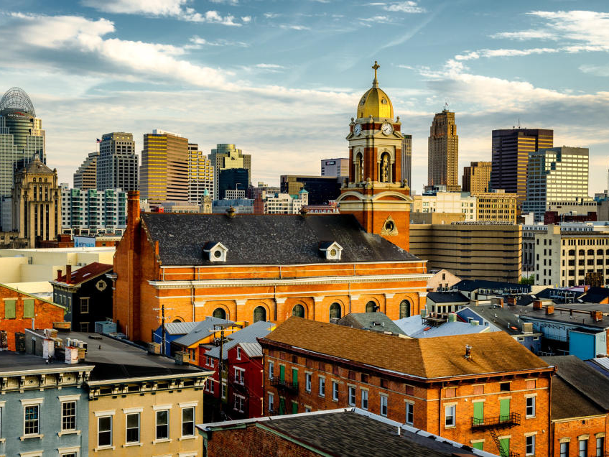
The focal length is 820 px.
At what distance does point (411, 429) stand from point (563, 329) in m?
49.7

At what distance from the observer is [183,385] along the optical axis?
41672 millimetres

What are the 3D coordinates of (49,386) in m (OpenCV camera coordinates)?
(-11.94, 7.43, 38.28)

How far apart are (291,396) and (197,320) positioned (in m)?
27.9

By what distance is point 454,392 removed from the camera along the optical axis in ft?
144

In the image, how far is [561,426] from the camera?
1934 inches

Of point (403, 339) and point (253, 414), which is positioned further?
point (253, 414)

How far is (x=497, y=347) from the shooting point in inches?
1908

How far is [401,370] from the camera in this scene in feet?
146

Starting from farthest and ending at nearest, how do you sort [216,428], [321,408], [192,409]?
[321,408]
[192,409]
[216,428]

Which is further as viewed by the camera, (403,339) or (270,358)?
(270,358)

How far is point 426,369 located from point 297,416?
11.6m

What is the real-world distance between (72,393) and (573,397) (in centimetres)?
3091

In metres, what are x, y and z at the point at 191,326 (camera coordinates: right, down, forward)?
(-10.13, 8.78, 73.09)

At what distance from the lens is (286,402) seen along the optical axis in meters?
54.1

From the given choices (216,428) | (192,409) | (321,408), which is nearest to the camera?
(216,428)

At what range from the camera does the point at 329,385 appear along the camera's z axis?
165 feet

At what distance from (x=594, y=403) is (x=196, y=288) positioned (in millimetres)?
40613

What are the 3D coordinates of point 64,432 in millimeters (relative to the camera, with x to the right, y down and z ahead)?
(-11311, 9618, 38561)

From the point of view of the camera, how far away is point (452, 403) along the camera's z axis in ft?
144

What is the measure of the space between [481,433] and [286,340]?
15578 mm

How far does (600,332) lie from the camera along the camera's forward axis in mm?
72805

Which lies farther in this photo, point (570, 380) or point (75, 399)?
point (570, 380)
